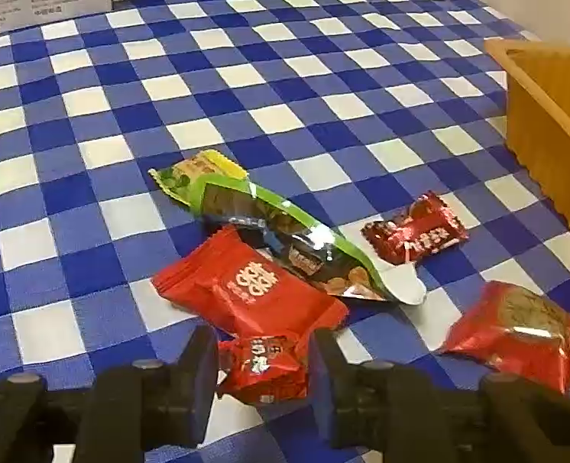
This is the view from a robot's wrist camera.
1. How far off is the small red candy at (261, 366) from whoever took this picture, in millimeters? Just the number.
149
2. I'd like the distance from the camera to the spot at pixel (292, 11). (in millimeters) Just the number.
476
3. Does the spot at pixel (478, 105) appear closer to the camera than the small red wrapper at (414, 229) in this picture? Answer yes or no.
No
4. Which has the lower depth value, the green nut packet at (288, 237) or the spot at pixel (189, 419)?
spot at pixel (189, 419)
